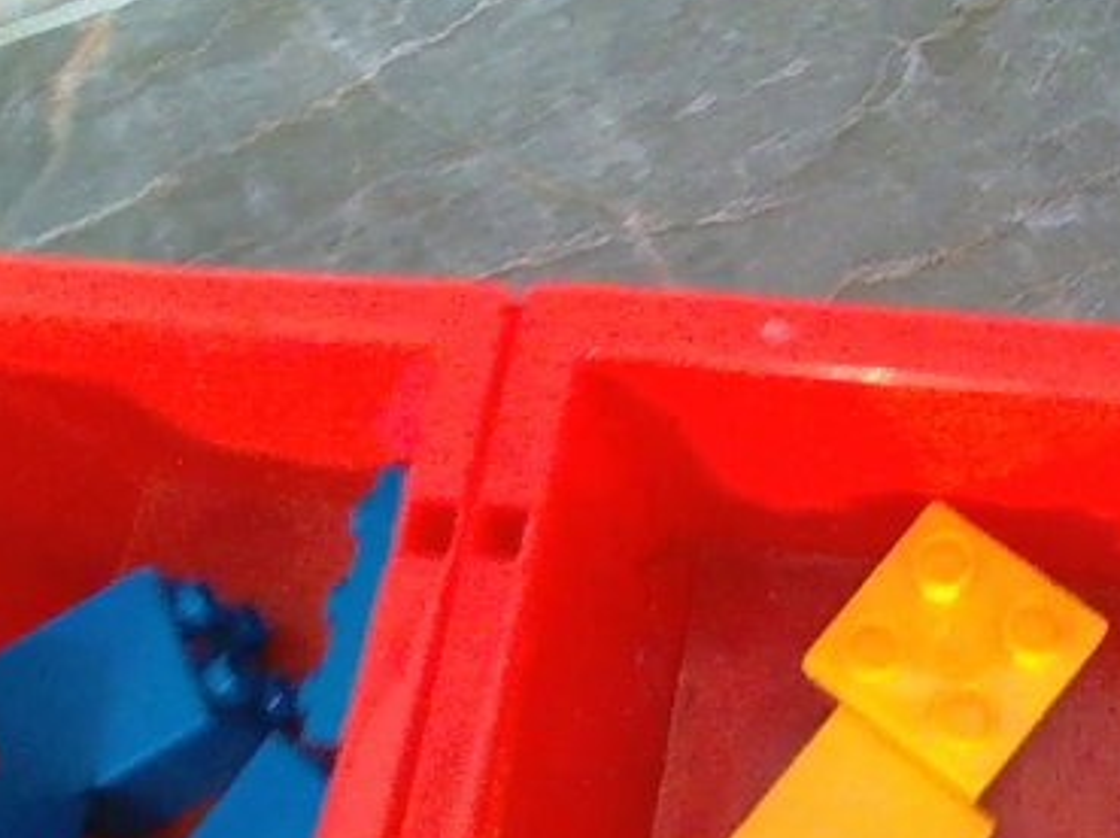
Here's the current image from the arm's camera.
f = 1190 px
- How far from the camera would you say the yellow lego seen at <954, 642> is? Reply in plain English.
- In camera coordinates, the yellow lego seen at <954, 642> has a depth of 17.0 centimeters.
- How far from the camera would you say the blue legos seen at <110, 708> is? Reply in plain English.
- In camera coordinates, the blue legos seen at <110, 708> has a depth of 19.9 centimeters.
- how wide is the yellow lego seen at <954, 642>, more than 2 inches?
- No
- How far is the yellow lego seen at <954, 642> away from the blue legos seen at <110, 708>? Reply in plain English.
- Measured in 3D, the distance from the yellow lego seen at <954, 642> to the blue legos seen at <110, 708> is 14.0 centimeters.
